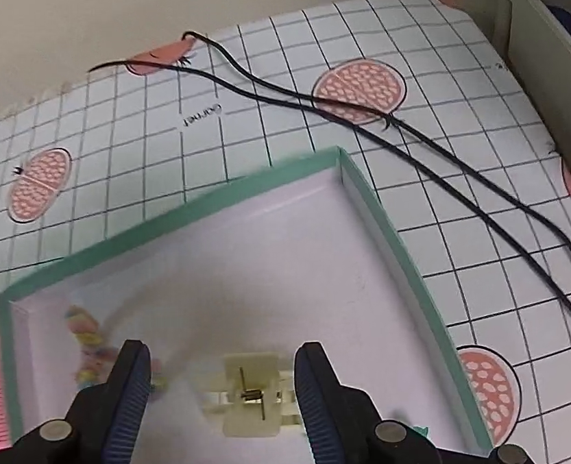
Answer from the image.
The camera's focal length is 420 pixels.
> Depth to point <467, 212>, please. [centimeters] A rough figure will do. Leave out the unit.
23
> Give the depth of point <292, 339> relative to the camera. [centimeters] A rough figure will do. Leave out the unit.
21
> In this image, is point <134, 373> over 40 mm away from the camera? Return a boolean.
true
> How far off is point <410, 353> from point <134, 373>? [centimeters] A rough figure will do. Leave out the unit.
15
